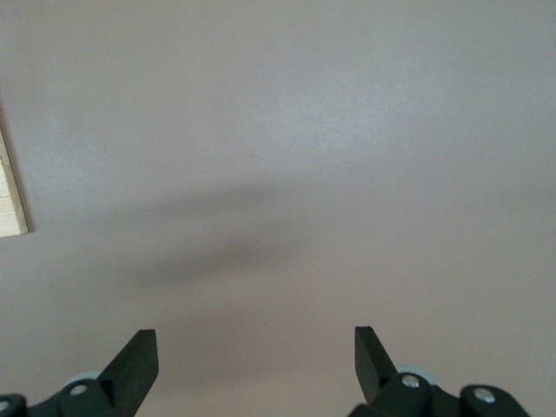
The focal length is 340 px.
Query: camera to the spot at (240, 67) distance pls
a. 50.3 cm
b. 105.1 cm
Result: a.
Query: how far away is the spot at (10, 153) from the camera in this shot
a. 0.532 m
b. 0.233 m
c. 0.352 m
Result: a.
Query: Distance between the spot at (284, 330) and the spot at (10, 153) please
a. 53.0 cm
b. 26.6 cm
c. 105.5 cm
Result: a.
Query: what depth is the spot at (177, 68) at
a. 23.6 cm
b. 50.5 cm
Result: b.
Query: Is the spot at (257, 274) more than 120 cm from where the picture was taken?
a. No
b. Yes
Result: a.
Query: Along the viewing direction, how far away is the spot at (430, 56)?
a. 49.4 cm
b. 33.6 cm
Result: a.
